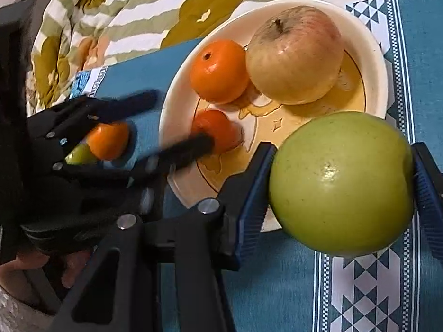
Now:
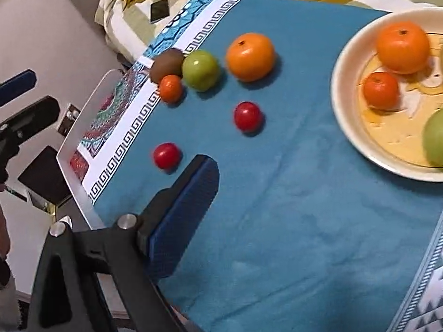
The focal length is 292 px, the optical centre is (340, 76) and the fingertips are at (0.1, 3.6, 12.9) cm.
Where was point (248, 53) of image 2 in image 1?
[100, 134]
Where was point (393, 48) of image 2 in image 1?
[201, 78]
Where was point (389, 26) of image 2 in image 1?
[199, 53]
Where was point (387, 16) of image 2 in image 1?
[205, 42]
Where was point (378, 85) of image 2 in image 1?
[200, 127]
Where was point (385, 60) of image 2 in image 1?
[204, 95]
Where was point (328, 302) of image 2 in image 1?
out of view
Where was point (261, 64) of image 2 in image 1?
[114, 140]
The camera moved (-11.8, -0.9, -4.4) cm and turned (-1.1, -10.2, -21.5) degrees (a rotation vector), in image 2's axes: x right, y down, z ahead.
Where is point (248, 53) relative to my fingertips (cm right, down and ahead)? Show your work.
In image 1: (100, 134)
Lens distortion: too large to triangulate
Depth by eye ≈ 31.8 cm
Right of the camera ≈ -10.5 cm
Down from the camera ≈ -2.6 cm
Offset = (right, down, depth) - fingertips = (-10.5, -2.6, 31.8) - (0.1, 3.6, 12.9) = (-10.6, -6.2, 18.9) cm
Between the fingers? no
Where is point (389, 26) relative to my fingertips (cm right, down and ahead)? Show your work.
In image 1: (199, 53)
Lens distortion: too large to triangulate
Depth by eye ≈ 29.8 cm
Right of the camera = (x - centre x) · depth / focal length = (389 - 340) · 29.8 / 292 = 5.0 cm
Down from the camera = (y - centre y) · depth / focal length = (26 - 76) · 29.8 / 292 = -5.1 cm
Offset = (right, down, depth) - fingertips = (5.0, -5.1, 29.8) - (0.1, 3.6, 12.9) = (4.9, -8.7, 16.9) cm
Between the fingers? no
